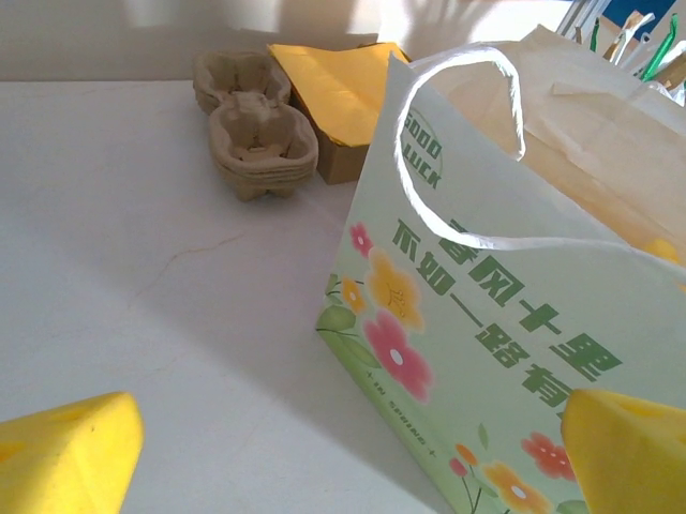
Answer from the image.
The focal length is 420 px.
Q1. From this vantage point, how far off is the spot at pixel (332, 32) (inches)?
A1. approx. 24.7 inches

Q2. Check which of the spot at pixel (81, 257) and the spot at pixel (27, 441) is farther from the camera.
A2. the spot at pixel (81, 257)

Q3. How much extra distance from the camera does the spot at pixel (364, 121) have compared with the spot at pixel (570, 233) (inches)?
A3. approx. 13.9 inches

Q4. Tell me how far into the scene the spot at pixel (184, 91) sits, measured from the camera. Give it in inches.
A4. approx. 21.9 inches

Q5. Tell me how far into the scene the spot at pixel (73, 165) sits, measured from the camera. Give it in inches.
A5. approx. 17.3 inches

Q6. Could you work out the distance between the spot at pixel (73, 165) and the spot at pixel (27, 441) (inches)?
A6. approx. 17.9 inches

